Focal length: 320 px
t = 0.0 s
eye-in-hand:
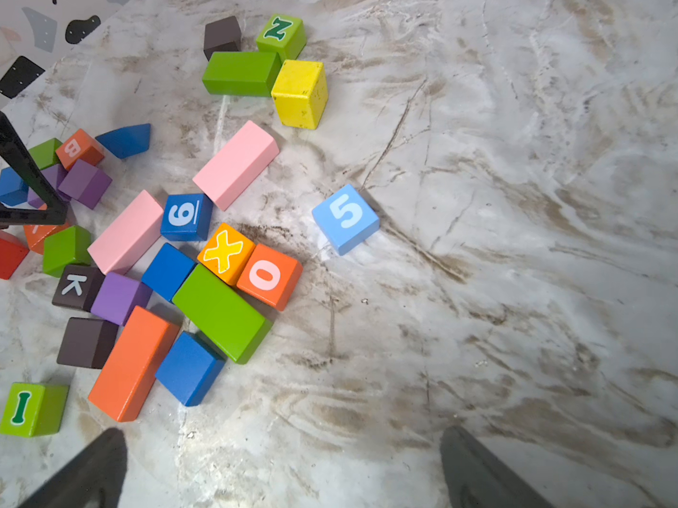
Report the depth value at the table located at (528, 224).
20.1 centimetres
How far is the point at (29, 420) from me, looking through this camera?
16.7 centimetres
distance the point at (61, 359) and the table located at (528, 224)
29.5 centimetres
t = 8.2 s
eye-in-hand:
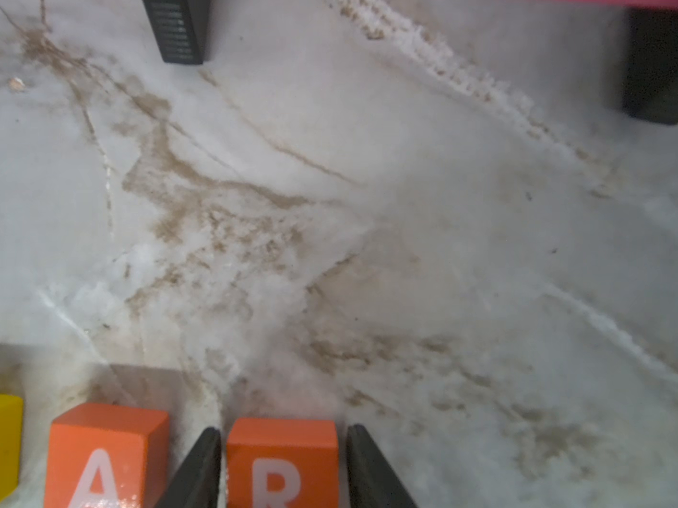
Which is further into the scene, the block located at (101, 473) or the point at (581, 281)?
the point at (581, 281)
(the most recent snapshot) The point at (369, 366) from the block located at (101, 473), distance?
8.1 centimetres
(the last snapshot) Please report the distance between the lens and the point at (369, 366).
10.1 centimetres
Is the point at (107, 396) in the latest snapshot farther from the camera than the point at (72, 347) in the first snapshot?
no
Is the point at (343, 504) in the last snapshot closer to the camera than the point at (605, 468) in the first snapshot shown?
yes
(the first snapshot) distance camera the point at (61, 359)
18.3 centimetres
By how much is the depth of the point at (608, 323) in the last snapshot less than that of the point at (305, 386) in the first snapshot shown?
7.2 centimetres
